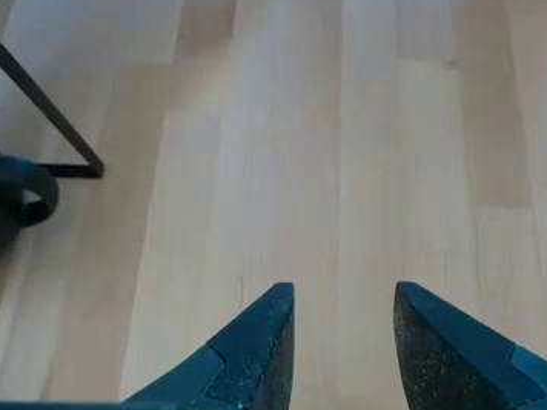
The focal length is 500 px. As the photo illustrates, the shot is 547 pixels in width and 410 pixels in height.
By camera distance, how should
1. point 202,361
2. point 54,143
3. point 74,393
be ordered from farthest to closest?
1. point 54,143
2. point 74,393
3. point 202,361

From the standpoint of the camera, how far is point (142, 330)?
1.099ft

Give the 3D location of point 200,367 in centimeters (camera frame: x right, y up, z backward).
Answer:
(-1.0, -2.2, -6.7)

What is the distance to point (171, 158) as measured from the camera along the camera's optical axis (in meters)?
0.384

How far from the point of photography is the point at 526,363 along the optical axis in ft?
0.220

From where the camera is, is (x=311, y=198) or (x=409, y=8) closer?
(x=311, y=198)

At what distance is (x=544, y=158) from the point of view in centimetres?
36.4

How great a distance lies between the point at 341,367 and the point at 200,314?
10.0 cm

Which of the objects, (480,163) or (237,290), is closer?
(237,290)

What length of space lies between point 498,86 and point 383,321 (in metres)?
0.214

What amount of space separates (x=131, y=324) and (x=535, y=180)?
30.6cm

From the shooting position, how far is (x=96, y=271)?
0.354 m

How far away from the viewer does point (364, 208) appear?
35.9 cm

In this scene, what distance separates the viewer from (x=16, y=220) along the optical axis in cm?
34.2

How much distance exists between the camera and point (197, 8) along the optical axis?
0.441 meters

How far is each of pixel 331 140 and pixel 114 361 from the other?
21.9cm

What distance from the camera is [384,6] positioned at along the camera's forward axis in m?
0.430

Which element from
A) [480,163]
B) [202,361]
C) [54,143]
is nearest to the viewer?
[202,361]

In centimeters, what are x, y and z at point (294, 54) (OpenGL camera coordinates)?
(1.8, 12.5, -41.6)

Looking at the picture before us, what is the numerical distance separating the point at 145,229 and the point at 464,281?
228 mm

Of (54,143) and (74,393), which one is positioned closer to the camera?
(74,393)

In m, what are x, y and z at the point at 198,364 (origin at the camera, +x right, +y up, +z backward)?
(-0.010, -0.022, -0.068)

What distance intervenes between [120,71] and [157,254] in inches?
6.53
